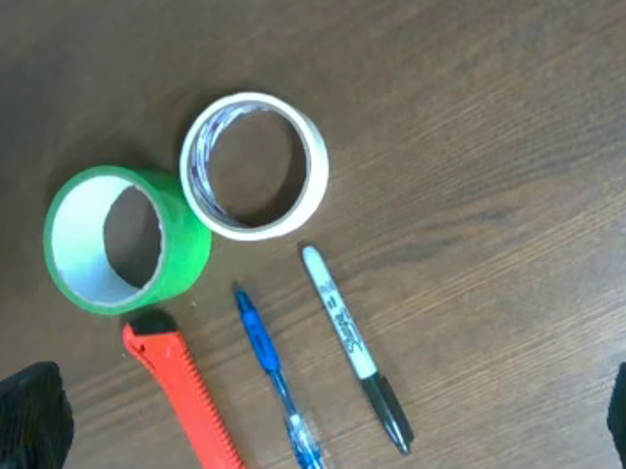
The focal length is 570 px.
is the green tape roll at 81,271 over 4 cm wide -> yes
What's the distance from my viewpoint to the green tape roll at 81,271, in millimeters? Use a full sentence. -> In this image, the depth of the green tape roll at 81,271 is roughly 364 mm.
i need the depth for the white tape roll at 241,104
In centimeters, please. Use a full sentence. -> In this image, the depth of the white tape roll at 241,104 is roughly 35.7 cm.
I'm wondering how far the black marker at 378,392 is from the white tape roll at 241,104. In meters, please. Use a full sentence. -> The 3D distance between the white tape roll at 241,104 and the black marker at 378,392 comes to 0.195 m.
